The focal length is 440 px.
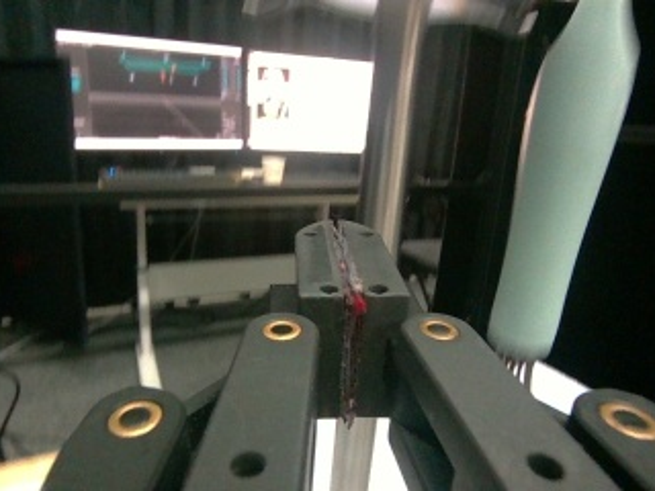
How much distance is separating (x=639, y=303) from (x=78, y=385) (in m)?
1.747

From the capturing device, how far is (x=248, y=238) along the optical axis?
76.24 inches

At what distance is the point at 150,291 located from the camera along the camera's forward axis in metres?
1.576

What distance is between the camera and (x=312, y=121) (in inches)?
65.63

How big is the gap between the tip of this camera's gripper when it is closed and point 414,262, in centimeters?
180.9

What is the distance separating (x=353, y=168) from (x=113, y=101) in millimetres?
965

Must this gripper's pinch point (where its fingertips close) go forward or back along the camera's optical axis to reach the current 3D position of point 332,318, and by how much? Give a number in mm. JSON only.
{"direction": "back", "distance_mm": 32}

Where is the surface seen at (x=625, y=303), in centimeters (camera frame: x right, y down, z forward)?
(82.1, 16.2, 129.2)

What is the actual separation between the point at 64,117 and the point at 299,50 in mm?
1128

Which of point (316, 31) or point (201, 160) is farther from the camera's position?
point (316, 31)

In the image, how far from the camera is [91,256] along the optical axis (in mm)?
1794

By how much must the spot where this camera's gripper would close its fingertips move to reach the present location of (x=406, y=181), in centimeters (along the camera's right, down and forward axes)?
(2.8, -3.1, 5.7)

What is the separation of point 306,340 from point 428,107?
2.528 meters

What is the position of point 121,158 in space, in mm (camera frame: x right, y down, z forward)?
(-698, -296, 1447)

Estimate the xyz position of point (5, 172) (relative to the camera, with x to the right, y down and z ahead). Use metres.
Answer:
(-1.115, -0.252, 1.435)

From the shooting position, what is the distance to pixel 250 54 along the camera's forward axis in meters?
1.511

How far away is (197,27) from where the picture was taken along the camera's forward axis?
180.3 cm

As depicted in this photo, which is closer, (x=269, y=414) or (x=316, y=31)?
(x=269, y=414)

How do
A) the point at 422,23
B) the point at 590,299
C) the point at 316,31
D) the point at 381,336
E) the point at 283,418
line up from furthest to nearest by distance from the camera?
the point at 316,31 > the point at 590,299 > the point at 422,23 > the point at 381,336 > the point at 283,418

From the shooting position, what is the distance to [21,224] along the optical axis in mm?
1510

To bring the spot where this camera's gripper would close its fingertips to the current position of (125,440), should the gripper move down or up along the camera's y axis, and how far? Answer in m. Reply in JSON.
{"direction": "down", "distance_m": 0.017}

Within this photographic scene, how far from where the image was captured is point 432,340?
0.073 metres

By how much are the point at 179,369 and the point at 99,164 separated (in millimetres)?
787

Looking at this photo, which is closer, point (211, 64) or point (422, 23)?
point (422, 23)

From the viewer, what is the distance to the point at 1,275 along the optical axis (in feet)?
5.304

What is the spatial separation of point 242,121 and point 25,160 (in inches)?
29.16

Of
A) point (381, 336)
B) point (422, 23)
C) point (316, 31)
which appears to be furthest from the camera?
point (316, 31)
